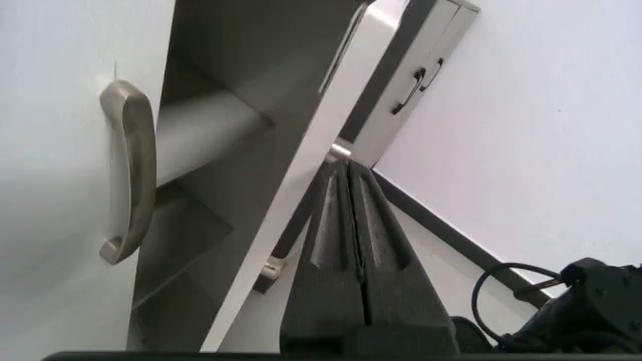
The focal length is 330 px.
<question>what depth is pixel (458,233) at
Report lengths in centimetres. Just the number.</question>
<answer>105</answer>
